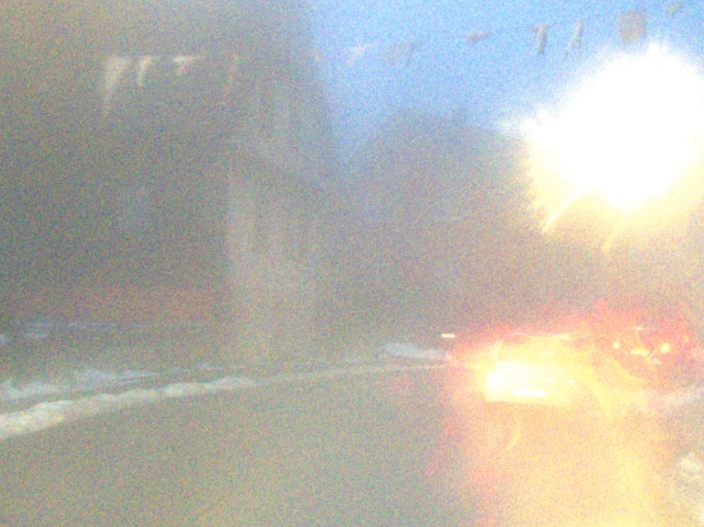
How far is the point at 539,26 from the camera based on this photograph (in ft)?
55.5

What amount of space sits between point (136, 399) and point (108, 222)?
45.0 ft

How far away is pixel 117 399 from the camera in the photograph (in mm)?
19520

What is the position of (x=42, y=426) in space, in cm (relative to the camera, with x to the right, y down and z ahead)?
(-353, 178, 1598)

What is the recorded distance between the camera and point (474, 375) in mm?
22243

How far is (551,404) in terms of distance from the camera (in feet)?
71.9

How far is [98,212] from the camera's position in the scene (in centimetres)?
3315

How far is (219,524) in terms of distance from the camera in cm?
993

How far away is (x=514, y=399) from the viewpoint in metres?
22.0

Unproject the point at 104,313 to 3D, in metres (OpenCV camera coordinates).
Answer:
(-5.84, 1.13, 32.99)

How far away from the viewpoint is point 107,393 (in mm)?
19681

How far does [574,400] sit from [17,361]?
8626 millimetres

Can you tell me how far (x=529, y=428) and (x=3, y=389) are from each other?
26.4 feet

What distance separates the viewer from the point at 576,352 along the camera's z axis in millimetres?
21979

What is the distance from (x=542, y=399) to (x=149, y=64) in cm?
776

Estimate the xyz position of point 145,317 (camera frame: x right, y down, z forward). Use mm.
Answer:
(-4822, 1216, 32722)
